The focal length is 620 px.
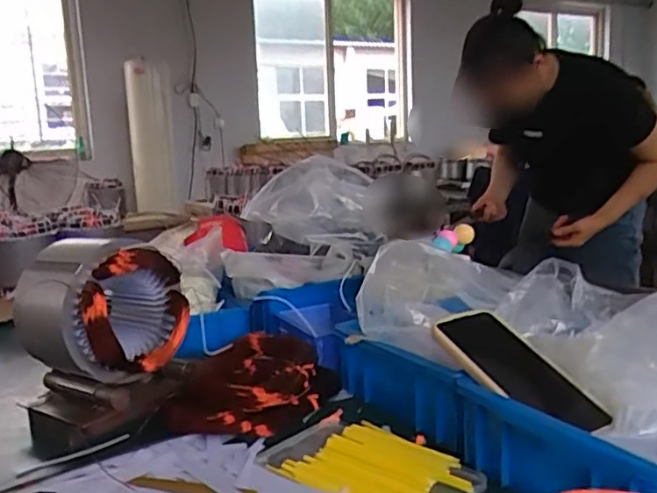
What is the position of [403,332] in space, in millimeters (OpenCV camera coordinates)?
(78, 89, 651)

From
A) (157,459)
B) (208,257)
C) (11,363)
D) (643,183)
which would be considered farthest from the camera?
(643,183)

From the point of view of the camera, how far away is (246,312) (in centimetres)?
88.8

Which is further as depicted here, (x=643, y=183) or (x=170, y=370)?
(x=643, y=183)

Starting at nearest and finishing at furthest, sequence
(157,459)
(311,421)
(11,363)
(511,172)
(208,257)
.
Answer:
(157,459) → (311,421) → (208,257) → (11,363) → (511,172)

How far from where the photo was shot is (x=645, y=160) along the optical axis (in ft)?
5.20

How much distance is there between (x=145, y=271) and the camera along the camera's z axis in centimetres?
70.0

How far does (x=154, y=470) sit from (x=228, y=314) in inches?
13.49

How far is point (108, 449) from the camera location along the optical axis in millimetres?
602

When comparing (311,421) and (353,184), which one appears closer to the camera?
(311,421)

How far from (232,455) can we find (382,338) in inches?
7.82

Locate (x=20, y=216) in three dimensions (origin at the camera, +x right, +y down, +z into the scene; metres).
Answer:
(-0.762, -0.075, 1.480)

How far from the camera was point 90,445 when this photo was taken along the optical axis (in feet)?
2.02

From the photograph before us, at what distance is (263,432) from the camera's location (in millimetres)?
626

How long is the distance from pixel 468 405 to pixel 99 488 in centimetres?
34.0

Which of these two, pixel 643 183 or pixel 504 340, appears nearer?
pixel 504 340

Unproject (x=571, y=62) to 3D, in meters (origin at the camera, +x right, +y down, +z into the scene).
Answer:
(0.572, -0.434, 1.495)

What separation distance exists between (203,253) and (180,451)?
1.406 ft

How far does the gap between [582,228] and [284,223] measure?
0.97 metres

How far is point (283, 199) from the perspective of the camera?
107.6cm

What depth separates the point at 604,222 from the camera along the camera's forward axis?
1668 millimetres

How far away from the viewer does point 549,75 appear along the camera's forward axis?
153.4 centimetres
